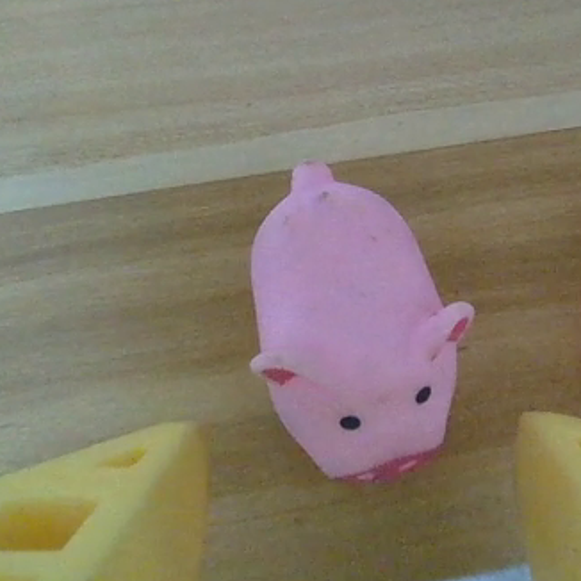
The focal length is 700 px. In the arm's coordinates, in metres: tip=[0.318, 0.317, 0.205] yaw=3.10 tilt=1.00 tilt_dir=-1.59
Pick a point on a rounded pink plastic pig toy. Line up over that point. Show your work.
Rounded pink plastic pig toy: pixel (351, 339)
Spot straight below the gripper: (364, 464)
Offset right in the picture ≈ -0.001 m
Offset up in the picture ≈ 0.014 m
Picture right, in the arm's axes = (cos(yaw), sin(yaw)) = (cos(3.10), sin(3.10)) = (-0.999, 0.042)
Picture up, in the arm's axes = (-sin(yaw), cos(yaw)) = (-0.042, -0.999)
Move = offset right · picture right + offset up · picture up = -0.001 · (-0.999, 0.042) + 0.014 · (-0.042, -0.999) = (0.000, -0.014) m
Target = tip + move = (0.318, 0.317) + (0.000, -0.014) = (0.318, 0.303) m
Length of the move = √(0.000² + (-0.014)²) = 0.014 m
Already lined up (within 0.02 m)? 0.014 < 0.02, so yes
